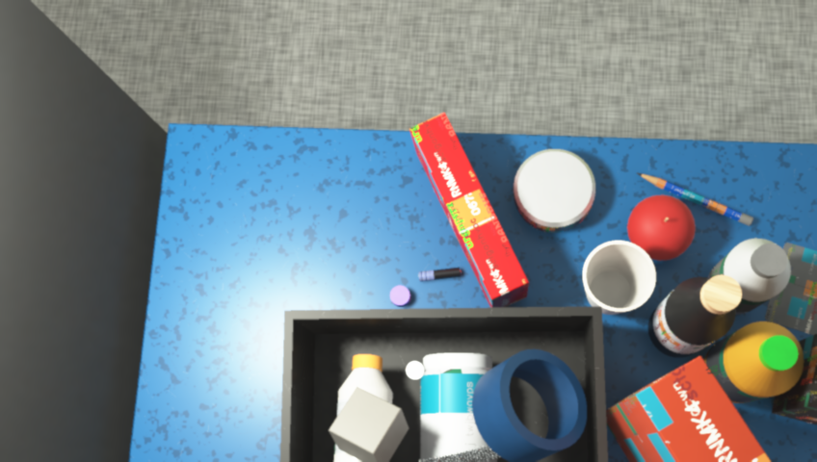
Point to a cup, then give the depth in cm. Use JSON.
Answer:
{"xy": [619, 276], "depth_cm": 108.0}

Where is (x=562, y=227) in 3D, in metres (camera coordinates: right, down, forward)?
(0.160, -0.004, 1.074)

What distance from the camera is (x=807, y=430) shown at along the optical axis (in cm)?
103.2

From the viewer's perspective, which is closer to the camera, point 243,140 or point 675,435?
point 675,435

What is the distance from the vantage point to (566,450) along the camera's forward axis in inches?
41.22

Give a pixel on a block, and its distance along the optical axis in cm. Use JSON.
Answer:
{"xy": [369, 427], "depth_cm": 93.2}

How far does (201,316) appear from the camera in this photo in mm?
1116

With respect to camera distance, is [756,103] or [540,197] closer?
[540,197]

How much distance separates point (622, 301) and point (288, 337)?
35.1 cm

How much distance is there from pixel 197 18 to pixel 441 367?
1.420m

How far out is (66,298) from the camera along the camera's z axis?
984 millimetres

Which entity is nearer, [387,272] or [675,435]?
[675,435]

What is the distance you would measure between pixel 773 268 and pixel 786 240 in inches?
6.52

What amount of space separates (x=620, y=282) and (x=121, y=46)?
1.477 m

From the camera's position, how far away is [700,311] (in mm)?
876

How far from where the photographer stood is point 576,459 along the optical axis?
104.4 centimetres

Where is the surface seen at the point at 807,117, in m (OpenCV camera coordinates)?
(0.789, -0.224, 2.037)

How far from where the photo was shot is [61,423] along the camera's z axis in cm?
98.3

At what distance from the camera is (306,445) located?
1.040m
